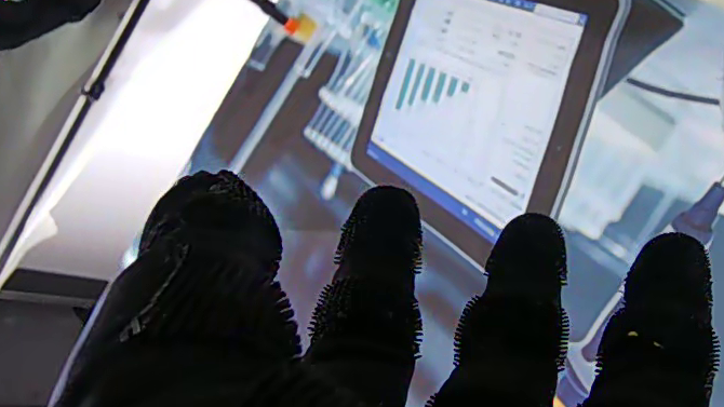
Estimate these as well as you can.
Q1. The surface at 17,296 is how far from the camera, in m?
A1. 4.017m

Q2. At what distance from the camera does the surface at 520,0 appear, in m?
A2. 0.797m

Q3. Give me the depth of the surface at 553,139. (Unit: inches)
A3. 27.0in

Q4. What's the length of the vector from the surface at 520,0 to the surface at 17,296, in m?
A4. 4.040m

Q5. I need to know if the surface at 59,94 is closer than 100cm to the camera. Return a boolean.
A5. false

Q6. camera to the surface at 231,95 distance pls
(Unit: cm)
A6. 110.9cm

